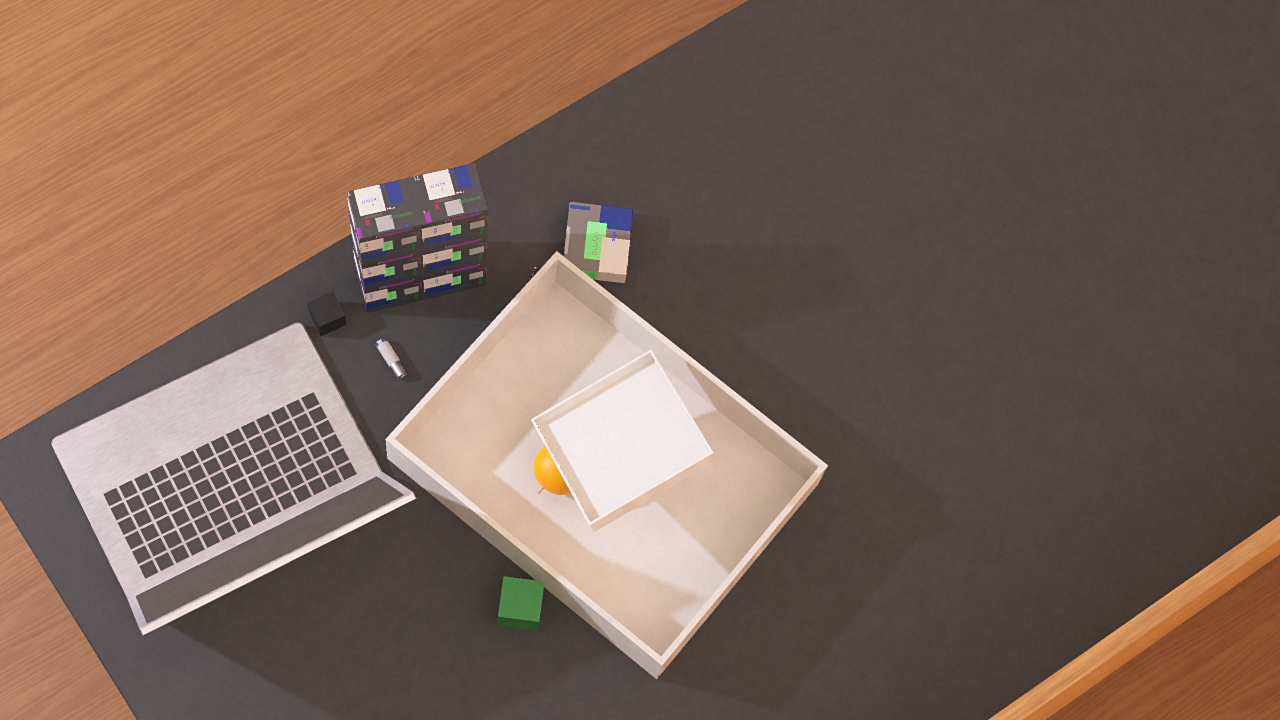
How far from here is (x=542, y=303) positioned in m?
2.787

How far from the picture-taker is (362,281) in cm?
269.8

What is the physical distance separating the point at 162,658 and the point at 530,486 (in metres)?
0.455

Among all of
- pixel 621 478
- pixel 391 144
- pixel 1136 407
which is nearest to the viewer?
pixel 621 478

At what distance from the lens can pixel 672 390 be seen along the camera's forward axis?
2660mm

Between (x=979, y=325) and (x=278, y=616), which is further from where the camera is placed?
(x=979, y=325)

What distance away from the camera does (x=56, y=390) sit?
11.203 feet

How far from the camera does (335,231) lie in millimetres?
3527

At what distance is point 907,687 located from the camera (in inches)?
105.08

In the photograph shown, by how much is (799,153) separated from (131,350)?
3.675 ft

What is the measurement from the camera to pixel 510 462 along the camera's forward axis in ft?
8.922

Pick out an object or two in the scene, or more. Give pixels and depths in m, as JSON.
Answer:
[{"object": "battery", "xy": [391, 358], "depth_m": 2.739}, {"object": "tray", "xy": [623, 440], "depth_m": 2.645}]

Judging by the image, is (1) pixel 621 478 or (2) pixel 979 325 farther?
(2) pixel 979 325

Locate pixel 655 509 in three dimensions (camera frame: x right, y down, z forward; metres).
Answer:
(0.018, 0.172, 2.713)

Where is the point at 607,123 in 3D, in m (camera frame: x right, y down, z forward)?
(-0.040, -0.288, 2.873)

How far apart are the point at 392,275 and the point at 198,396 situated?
267mm

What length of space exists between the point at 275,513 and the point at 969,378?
2.719 feet

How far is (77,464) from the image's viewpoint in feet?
8.767
